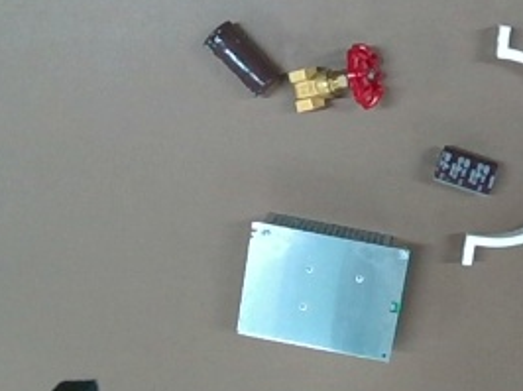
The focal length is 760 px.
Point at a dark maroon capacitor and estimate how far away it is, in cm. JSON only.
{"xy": [229, 42], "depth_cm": 61.5}
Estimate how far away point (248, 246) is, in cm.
62.3
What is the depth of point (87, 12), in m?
0.64
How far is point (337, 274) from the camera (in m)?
0.62
